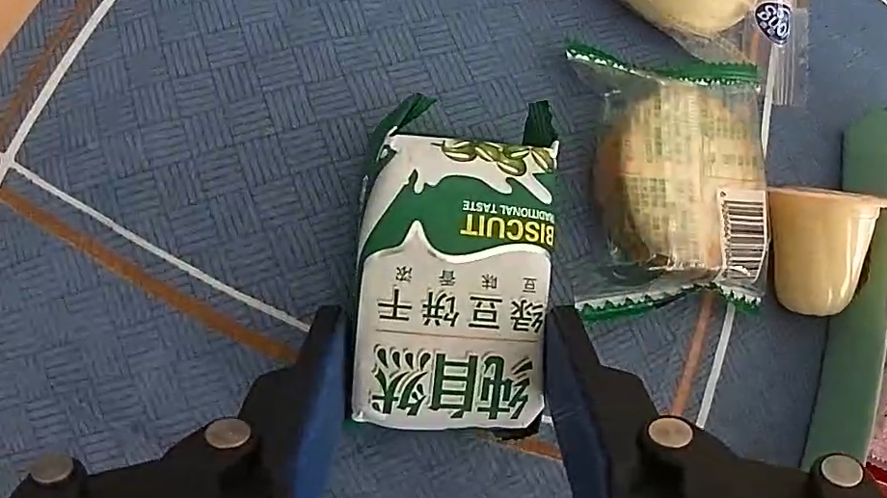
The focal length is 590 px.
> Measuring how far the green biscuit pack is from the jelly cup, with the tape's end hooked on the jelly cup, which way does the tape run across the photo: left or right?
left
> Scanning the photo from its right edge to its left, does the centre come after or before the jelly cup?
after
